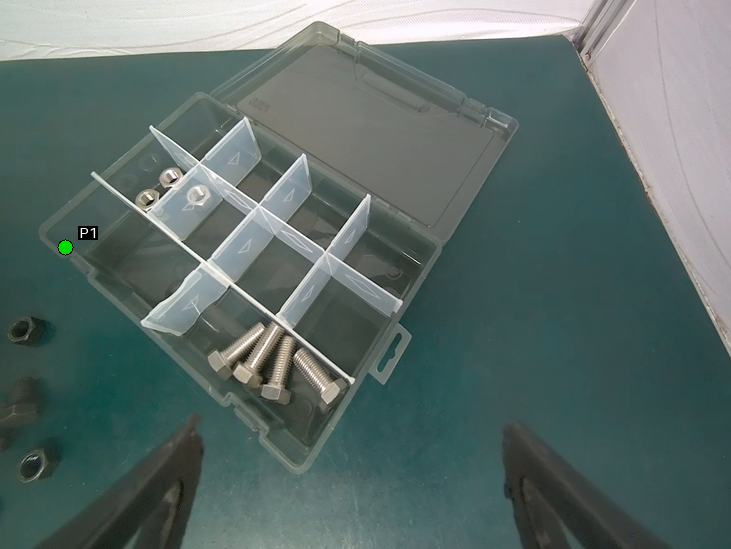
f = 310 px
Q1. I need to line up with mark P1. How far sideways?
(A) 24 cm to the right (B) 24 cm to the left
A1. B

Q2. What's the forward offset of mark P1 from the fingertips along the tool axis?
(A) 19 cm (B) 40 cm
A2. A

